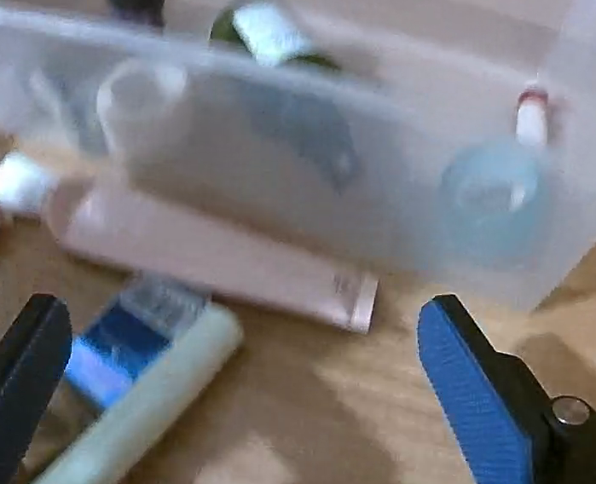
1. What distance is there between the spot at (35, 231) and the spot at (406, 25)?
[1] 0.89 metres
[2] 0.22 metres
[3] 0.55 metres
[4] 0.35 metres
2
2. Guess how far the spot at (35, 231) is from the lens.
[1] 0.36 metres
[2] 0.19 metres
2
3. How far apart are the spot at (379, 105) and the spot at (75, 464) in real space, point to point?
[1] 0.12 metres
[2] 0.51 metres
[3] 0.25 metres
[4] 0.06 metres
1
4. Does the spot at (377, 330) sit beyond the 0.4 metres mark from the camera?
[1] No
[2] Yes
1
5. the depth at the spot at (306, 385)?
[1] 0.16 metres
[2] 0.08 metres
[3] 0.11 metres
1
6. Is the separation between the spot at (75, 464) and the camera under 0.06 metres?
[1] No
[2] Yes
1
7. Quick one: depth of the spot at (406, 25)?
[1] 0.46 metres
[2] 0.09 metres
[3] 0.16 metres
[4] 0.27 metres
4
